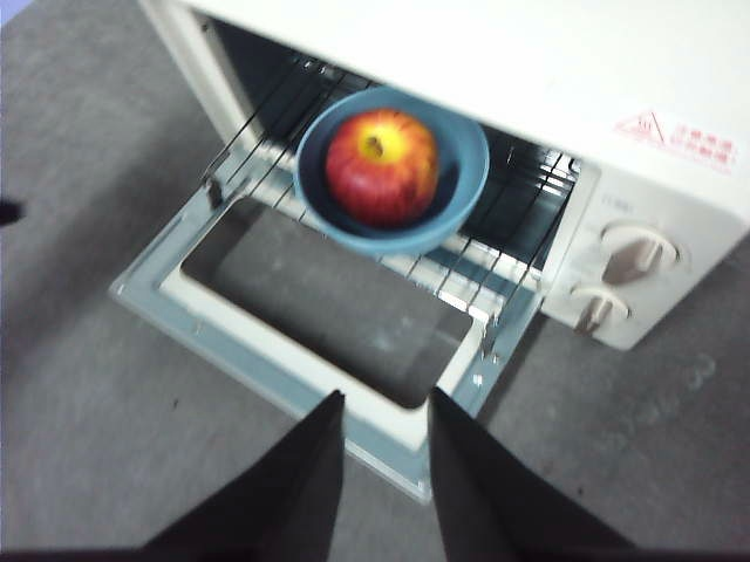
L/R of the bowl at (x=469, y=176) w.r.t. gripper - Right.
gripper-frame offset to the apple at (x=381, y=164) - 0 inches to the left, then 1 inch up, then 8 inches forward.
fingertip plane to the bowl at (x=469, y=176) - 9 inches.
